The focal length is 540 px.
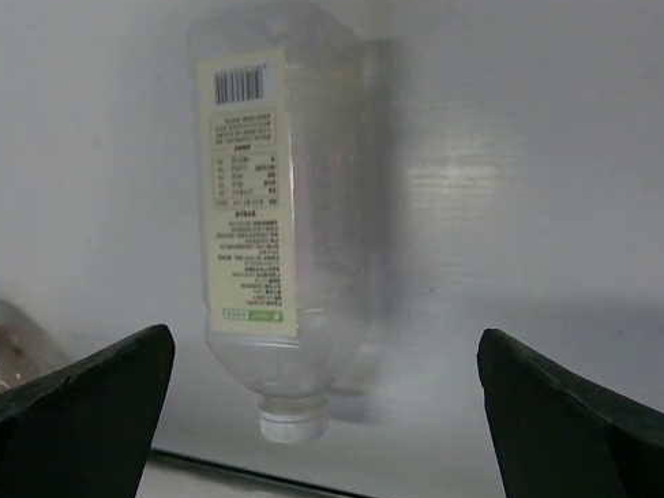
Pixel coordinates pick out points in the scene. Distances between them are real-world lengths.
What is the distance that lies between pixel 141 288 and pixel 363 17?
0.818 feet

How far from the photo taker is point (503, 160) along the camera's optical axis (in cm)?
28.5

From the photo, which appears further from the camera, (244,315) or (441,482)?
(441,482)

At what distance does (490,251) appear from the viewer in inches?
11.51

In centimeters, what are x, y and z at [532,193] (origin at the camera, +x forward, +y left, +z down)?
(28.0, -10.5, -2.9)

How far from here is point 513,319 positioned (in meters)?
0.289

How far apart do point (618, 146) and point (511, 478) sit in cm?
20.3

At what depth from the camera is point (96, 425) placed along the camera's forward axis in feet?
0.345

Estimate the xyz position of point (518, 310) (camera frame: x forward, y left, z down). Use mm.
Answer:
(288, -102, 33)

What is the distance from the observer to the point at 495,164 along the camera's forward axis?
0.943 ft

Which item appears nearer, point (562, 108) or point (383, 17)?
point (562, 108)

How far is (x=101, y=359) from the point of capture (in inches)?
4.49

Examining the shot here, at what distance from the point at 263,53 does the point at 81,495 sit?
20.8 cm

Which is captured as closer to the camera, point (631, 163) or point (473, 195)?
point (631, 163)

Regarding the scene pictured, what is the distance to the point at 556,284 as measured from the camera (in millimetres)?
278

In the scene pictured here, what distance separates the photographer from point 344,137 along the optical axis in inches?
11.69

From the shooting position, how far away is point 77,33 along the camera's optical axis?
415mm

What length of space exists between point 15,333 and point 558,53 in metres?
0.482

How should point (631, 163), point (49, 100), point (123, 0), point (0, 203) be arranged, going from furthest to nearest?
point (0, 203)
point (49, 100)
point (123, 0)
point (631, 163)

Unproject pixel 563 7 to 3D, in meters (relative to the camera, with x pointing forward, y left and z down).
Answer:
(0.267, -0.116, -0.120)

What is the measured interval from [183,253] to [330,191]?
0.501 feet

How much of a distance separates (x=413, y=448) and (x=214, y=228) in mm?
178

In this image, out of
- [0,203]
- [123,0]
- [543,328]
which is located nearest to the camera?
[543,328]
